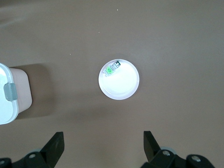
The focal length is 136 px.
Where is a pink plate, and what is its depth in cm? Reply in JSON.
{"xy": [122, 89], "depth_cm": 63.4}
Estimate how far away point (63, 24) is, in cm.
62.0
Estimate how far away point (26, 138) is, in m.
0.68
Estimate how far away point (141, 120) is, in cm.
64.7
